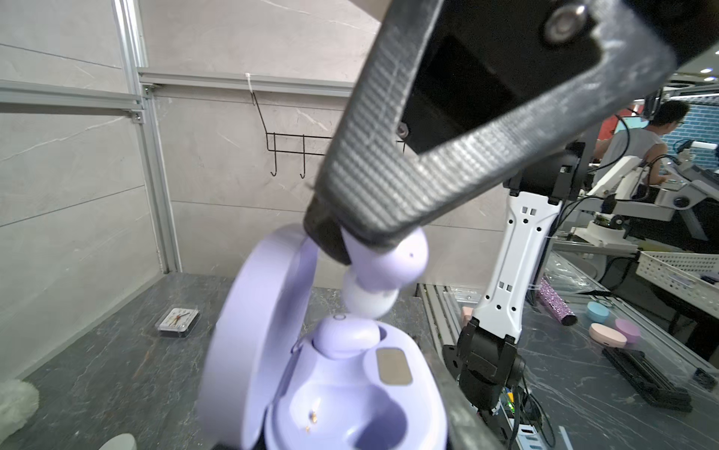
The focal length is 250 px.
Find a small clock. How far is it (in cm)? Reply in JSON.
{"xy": [176, 324], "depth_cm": 51.1}
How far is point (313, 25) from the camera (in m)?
0.554
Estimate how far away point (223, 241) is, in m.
0.734
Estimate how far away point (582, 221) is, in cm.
112.9
